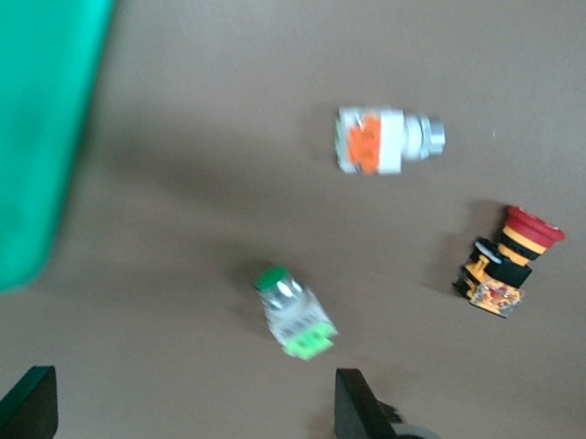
Prompt: what's the side-to-side gap from the fingers to the red cap at (527, 224)
Give it in cm. Roughly is fine.
Response: right: 22

Prompt: Tell me the gap between the fingertips and the green cap at (267, 280). Give it in cm. Roughly is fine.
Response: 17

Prompt: What's the approach-axis offset to the red cap at (527, 224) from the fingertips? Give it in cm. Roughly is fine.
Response: 16

